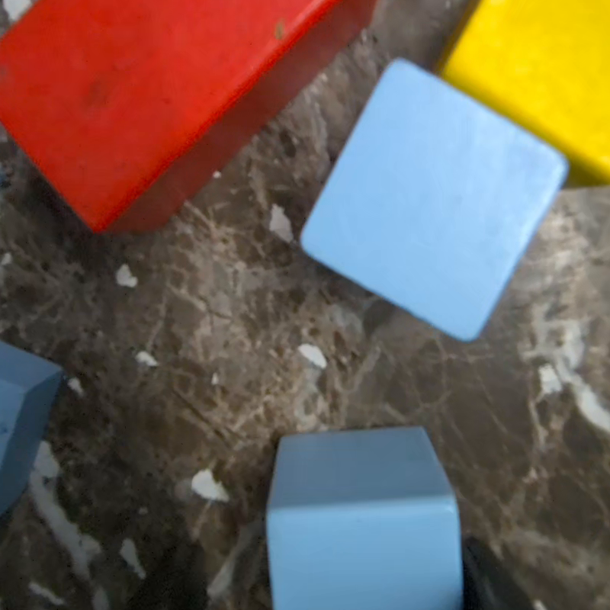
From the image, the width of the blue building block at pixel (441, 191) is estimated at 1 inch.
